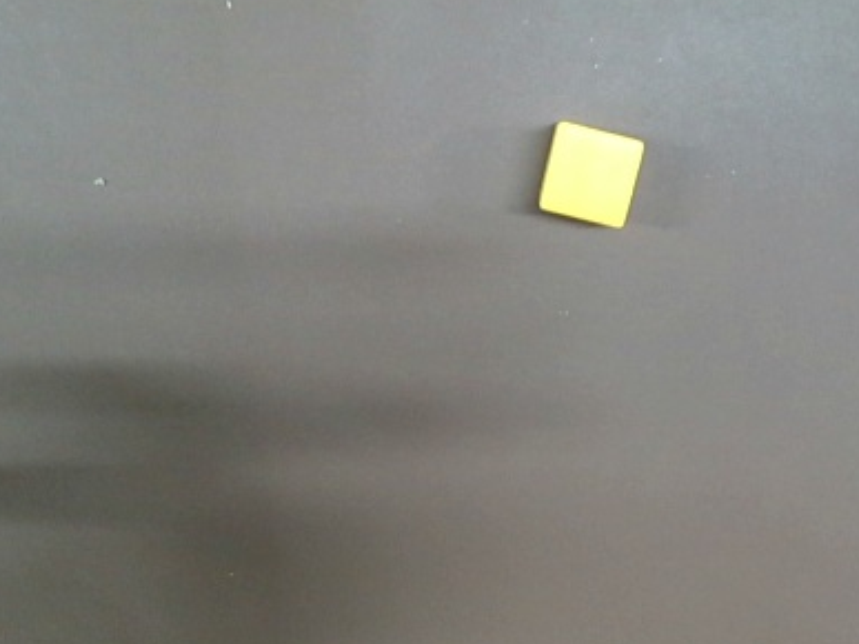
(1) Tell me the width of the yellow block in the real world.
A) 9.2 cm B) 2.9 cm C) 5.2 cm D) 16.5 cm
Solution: C)
